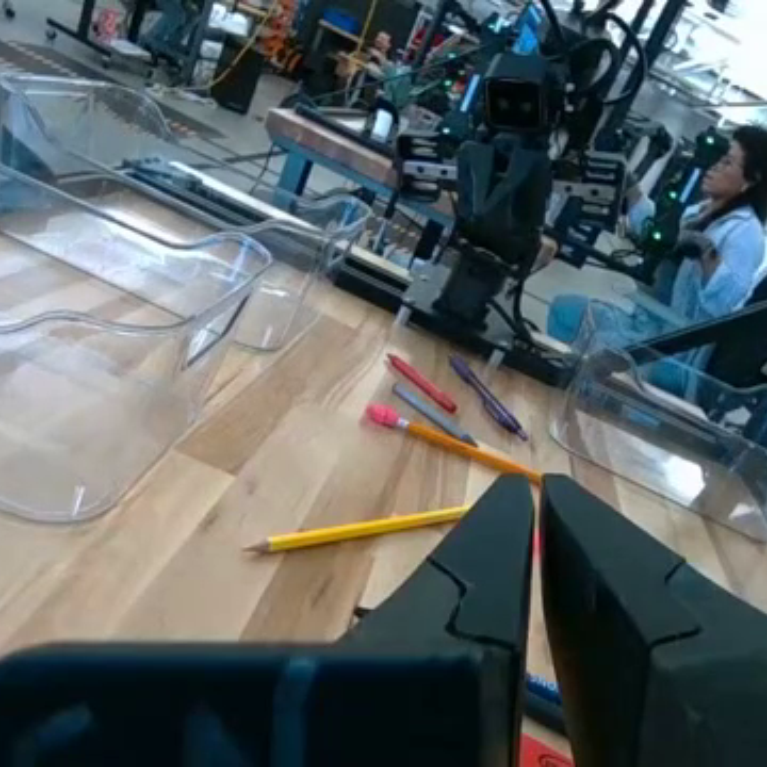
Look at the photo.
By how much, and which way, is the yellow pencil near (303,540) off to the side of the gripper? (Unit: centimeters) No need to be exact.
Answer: Roughly 10 cm to the left.
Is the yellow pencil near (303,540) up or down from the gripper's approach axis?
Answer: It's down.
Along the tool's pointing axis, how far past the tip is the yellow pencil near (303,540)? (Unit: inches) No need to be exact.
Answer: The yellow pencil near (303,540) is 8 in ahead.
